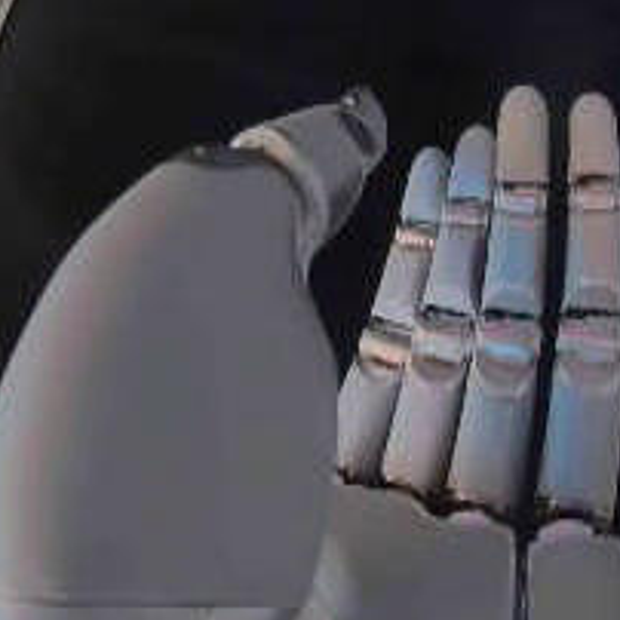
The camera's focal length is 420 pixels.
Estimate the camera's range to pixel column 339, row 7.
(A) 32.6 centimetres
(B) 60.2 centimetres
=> (B)
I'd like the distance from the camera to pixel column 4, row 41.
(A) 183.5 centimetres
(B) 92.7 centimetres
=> (B)
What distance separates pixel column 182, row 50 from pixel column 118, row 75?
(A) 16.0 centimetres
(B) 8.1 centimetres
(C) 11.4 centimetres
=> (A)
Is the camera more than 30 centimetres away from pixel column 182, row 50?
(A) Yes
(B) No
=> (A)
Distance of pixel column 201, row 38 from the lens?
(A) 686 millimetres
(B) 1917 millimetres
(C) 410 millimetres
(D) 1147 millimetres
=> (A)
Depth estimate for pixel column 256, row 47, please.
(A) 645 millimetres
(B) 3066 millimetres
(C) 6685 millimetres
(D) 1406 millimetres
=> (A)
